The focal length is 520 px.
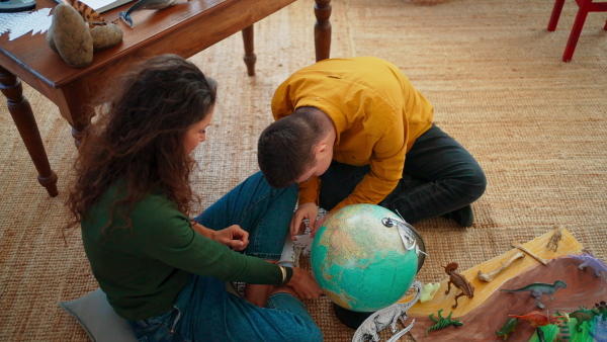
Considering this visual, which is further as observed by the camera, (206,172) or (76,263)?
(206,172)

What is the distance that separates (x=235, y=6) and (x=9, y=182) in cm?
125

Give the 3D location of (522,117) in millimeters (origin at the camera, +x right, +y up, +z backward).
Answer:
(1024, 248, -2443)

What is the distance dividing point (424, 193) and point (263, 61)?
4.41 ft

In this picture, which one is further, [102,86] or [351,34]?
[351,34]

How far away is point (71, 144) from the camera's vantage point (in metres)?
2.34

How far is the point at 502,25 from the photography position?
120 inches

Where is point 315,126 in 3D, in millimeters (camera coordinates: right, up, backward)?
(34, 127, -1506)

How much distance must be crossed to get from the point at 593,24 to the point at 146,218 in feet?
9.40

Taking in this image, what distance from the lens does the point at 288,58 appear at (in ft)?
9.36

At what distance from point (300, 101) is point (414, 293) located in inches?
28.8

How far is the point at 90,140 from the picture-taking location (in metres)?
1.26

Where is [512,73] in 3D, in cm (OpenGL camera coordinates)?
(108, 51, -271)

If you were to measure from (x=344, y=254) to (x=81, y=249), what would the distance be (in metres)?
1.07

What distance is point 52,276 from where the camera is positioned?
1.83 meters

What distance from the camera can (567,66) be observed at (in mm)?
2738

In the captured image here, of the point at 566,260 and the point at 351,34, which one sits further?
the point at 351,34

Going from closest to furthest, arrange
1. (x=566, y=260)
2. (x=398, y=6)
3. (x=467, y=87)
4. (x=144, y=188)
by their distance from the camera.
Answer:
(x=144, y=188), (x=566, y=260), (x=467, y=87), (x=398, y=6)

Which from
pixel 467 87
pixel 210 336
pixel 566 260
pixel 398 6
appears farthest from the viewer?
pixel 398 6

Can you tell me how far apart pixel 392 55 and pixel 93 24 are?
1760 millimetres

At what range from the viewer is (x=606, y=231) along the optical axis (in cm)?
193

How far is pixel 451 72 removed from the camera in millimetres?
2734

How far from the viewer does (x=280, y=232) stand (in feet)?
5.48
